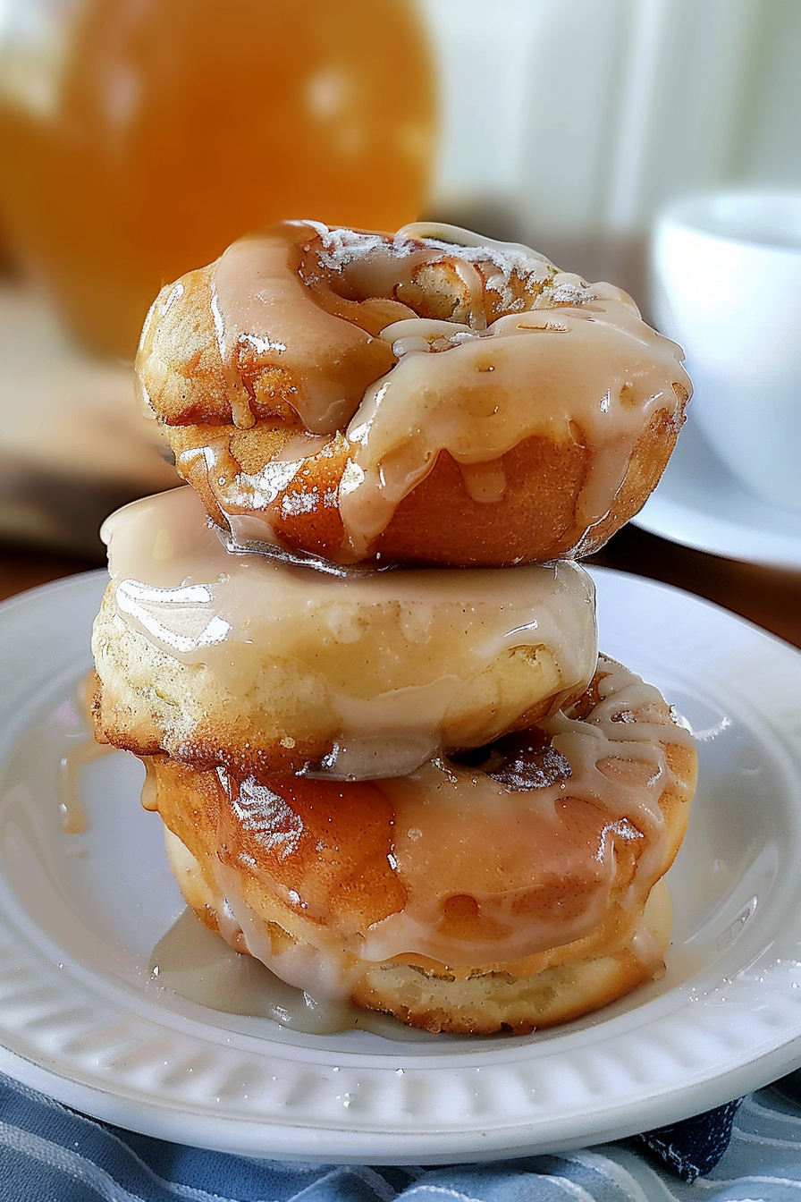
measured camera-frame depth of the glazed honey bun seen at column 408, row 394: 0.251 m
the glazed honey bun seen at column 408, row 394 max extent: 0.088 m
